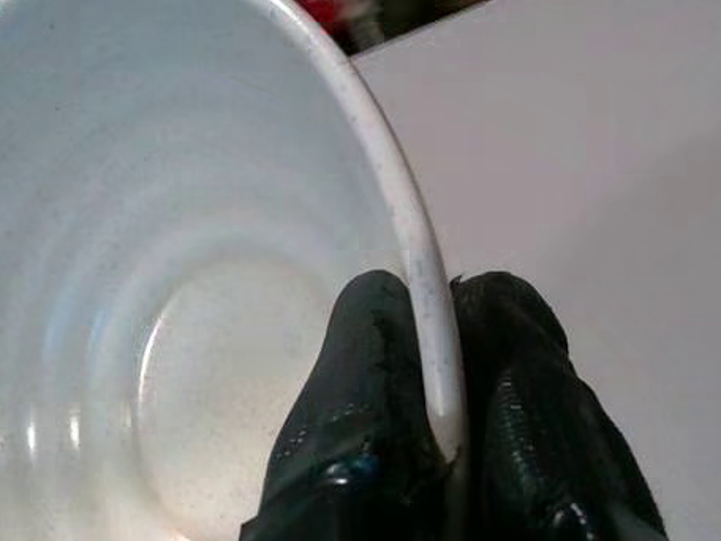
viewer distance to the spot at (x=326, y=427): 6 cm
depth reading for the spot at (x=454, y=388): 7 cm
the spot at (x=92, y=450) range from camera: 15 cm
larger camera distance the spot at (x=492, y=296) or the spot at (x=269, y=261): The spot at (x=269, y=261)
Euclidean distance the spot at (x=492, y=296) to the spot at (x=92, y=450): 12 cm
